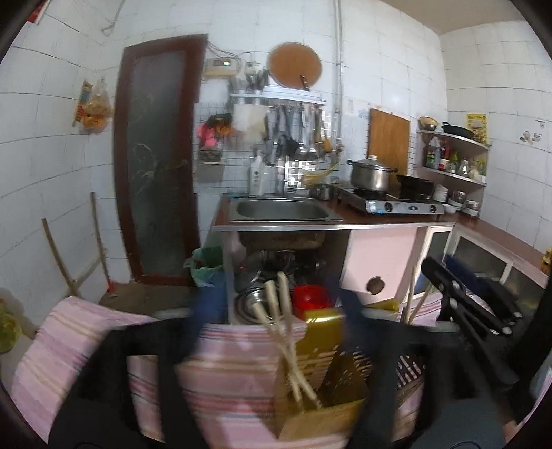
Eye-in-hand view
Prompt: Give me the depth of the dark door at 157,159. Give it in centimeters.
Response: 121.2 centimetres

Prompt: camera to the mustard-brown utensil holder at 322,340 longer than camera to the red container at 310,296?
Response: no

Prompt: How far is the pot at 371,174 from where the picture was taken? Give it in centimeters.
Response: 105.8 centimetres

Prompt: How much distance separates the camera from the steel sink at 281,209? Give it in centimeters.
Response: 109.2 centimetres

